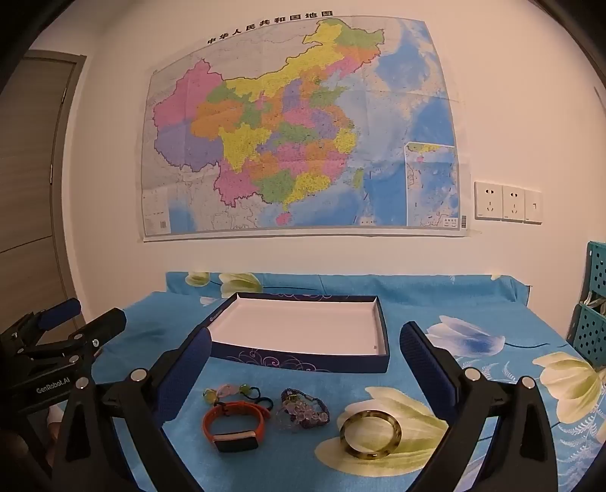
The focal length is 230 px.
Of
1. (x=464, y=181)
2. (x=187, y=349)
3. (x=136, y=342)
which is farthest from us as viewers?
(x=464, y=181)

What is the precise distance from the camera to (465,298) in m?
0.441

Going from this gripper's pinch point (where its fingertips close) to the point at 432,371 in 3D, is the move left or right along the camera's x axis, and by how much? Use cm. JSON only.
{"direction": "right", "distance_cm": 4.7}

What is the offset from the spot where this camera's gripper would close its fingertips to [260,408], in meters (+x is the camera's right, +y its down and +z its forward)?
(-0.047, 0.118, 0.077)

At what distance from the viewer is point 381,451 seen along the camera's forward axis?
0.154 metres

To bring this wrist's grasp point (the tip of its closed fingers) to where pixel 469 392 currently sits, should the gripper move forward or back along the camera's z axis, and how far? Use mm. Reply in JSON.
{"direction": "back", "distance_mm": 79}

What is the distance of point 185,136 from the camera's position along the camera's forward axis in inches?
20.43

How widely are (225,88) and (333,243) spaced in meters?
0.499

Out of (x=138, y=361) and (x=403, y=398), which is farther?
(x=138, y=361)

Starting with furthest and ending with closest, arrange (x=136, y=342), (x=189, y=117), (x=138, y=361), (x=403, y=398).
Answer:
(x=189, y=117) → (x=136, y=342) → (x=138, y=361) → (x=403, y=398)

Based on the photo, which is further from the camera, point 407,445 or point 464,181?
point 464,181

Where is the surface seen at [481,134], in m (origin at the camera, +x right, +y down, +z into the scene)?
(0.419, -0.302, 0.369)

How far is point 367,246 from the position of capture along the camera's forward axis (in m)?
0.500

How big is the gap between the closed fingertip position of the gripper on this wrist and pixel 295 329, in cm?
27.2

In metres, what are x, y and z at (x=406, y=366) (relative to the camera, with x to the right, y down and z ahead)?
(0.138, 0.142, 0.271)

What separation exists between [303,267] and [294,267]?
0.022m

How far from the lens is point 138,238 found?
643 mm

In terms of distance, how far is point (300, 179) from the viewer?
0.490 m

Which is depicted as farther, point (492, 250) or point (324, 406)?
point (492, 250)

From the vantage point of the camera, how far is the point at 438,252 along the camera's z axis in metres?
0.466

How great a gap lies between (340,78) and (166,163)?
525 mm

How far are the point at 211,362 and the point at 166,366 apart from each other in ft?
0.892

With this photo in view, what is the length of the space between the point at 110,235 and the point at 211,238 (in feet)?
1.774

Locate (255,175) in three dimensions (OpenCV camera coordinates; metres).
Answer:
(-0.114, -0.201, 0.509)

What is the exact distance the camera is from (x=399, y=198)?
0.458 meters

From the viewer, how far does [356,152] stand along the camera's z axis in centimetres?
45.0

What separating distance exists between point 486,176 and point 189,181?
0.755 m
